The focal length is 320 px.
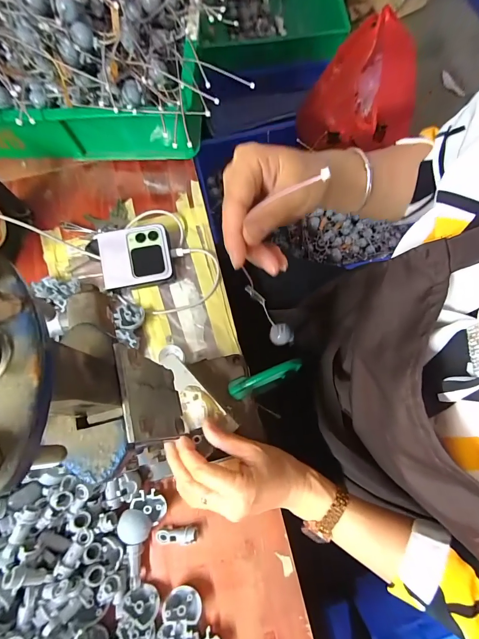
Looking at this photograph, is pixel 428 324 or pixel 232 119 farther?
pixel 232 119

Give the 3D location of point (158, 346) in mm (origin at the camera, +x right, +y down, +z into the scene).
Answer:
(-99, 39, 417)

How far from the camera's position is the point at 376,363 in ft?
0.835

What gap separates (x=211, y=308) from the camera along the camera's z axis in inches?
17.01

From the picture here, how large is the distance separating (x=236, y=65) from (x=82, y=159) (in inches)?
29.68

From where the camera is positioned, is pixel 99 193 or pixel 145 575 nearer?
pixel 145 575

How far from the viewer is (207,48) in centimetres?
100.5

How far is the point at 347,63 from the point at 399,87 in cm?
14.0

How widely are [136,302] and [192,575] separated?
0.329m

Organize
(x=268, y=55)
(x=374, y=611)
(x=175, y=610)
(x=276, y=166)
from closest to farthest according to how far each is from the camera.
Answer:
1. (x=276, y=166)
2. (x=175, y=610)
3. (x=374, y=611)
4. (x=268, y=55)

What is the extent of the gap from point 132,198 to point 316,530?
19.37 inches

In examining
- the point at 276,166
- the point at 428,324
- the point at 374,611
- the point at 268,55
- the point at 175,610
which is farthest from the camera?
the point at 268,55

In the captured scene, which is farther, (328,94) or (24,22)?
(328,94)

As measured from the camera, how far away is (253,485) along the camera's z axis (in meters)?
0.262

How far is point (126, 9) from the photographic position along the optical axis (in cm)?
49.0

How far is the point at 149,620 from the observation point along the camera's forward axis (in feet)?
0.996

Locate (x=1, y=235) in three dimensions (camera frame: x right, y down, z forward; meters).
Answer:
(-0.307, -0.103, 0.463)

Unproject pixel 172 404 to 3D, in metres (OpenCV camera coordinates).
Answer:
(-0.046, 0.064, 0.232)

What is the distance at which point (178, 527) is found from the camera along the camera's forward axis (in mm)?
344

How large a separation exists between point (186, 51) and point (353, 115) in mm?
494

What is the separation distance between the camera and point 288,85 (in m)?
1.135

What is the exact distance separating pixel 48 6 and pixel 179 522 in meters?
0.636

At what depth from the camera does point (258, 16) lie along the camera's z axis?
113.6cm
